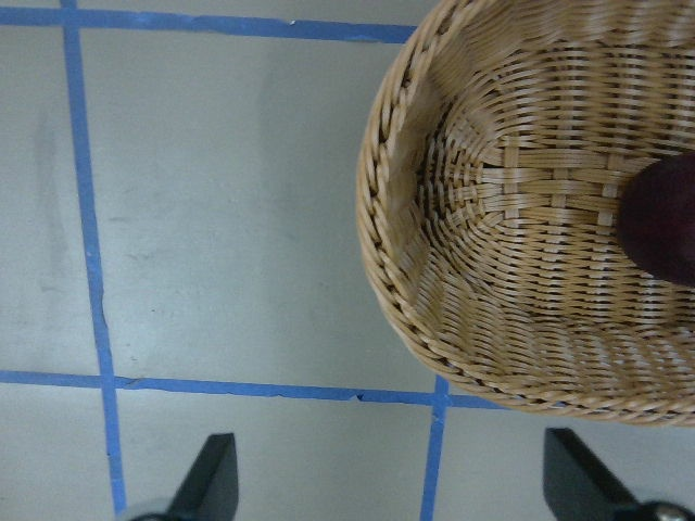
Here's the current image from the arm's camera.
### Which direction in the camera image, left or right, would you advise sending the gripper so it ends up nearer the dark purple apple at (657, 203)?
right

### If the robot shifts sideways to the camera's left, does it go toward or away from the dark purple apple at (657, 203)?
away from

